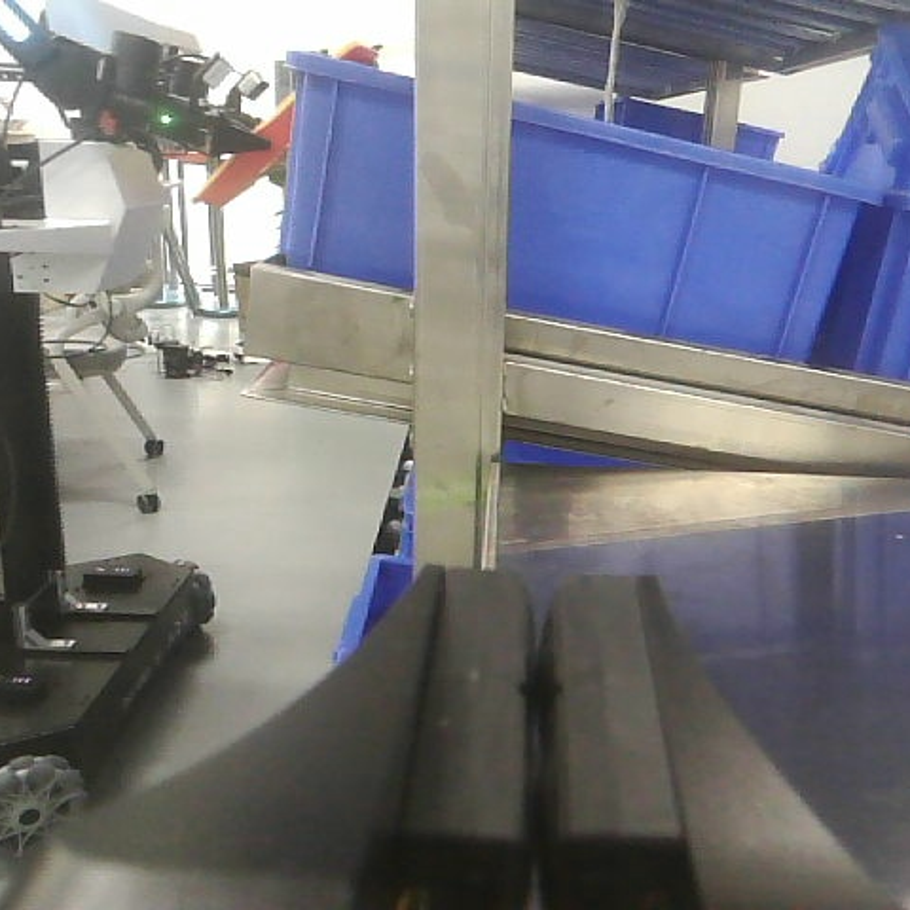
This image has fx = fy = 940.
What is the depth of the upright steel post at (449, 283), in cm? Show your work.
True size ~ 6.1 cm
Edge pixels: (416, 282), (505, 285)
Size in the image = sqrt((505 - 416)**2 + (285 - 282)**2) = 89 px
Distance from the camera = focal length * true size / size in the image = 940 * 6.1 / 89 = 64.4 cm
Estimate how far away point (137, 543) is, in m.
2.292
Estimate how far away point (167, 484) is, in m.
2.654
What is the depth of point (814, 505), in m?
0.634
